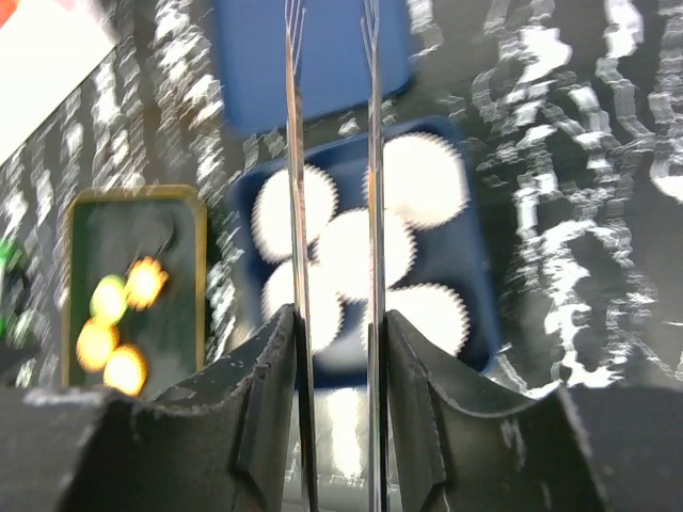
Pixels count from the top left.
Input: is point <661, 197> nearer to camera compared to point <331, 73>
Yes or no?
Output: yes
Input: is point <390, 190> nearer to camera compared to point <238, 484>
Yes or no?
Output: no
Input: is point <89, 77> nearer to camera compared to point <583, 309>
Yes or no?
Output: no
